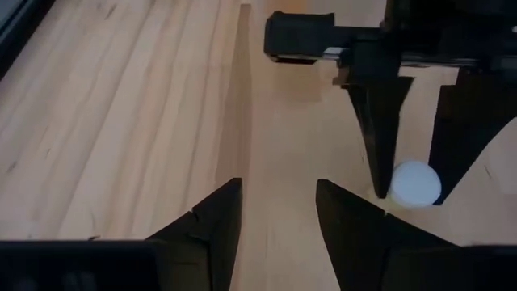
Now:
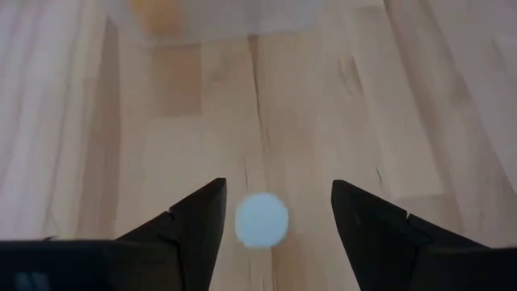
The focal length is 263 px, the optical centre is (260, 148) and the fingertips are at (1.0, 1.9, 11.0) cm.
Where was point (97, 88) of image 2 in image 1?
[232, 70]
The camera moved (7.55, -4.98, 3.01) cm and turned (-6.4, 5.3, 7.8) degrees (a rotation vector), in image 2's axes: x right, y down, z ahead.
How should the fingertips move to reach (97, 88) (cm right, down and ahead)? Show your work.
In image 1: (232, 70)
Lens distortion: small
Without the rotation = (232, 70) rotated by (6.4, -5.3, -7.8) degrees = (192, 42)
Parallax in x = 192 − 97 = 95 px
Pixels from centre = 192 − 260 = -68 px
Depth = (focal length × move right − pixels from centre × move ahead) / parallax = (263 × 7.55 − (-68) × 3.01) / 95 = (1985.65 − (-204.68)) / 95 = 2190.33 / 95 = 23.1 cm
Right of the camera ≈ -14.5 cm
Down from the camera ≈ -5.3 cm
Offset = (right, down, depth) − fingertips = (-14.5, -5.3, 23.1) − (1.0, 1.9, 11.0) = (-15.5, -7.2, 12.1) cm
Between the fingers? no
